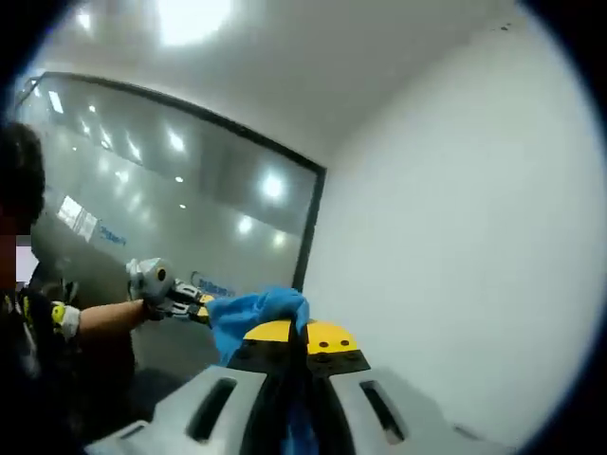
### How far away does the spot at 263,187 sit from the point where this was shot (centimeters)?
about 125.7cm

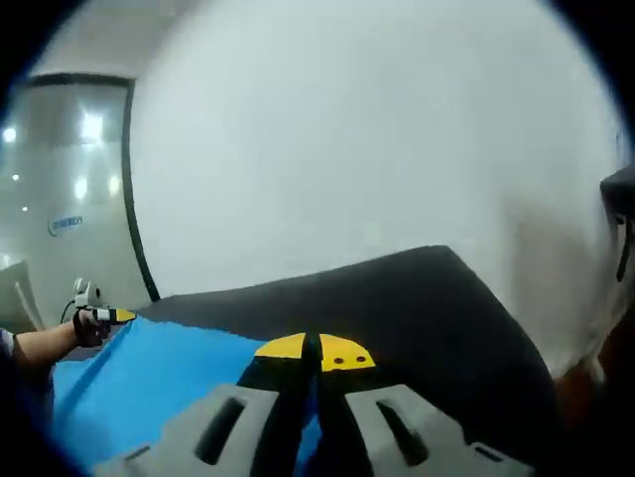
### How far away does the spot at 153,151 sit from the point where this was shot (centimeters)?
about 69.2cm

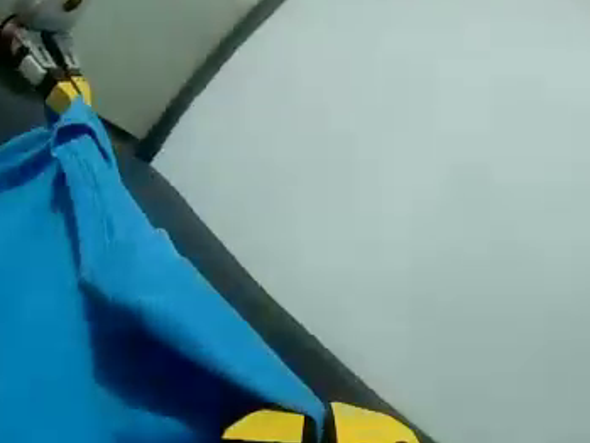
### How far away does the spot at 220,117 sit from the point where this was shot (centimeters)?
about 106.4cm

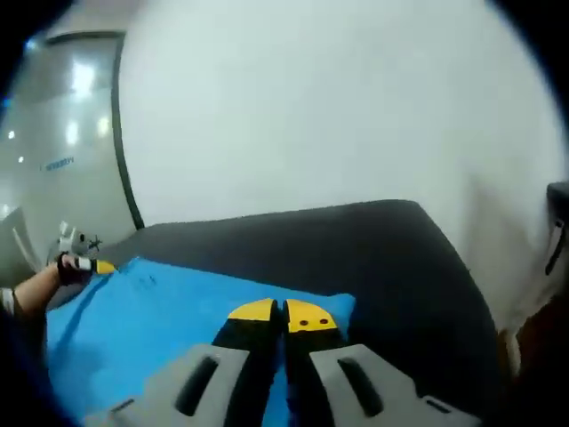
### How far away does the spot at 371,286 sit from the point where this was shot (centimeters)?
about 17.5cm

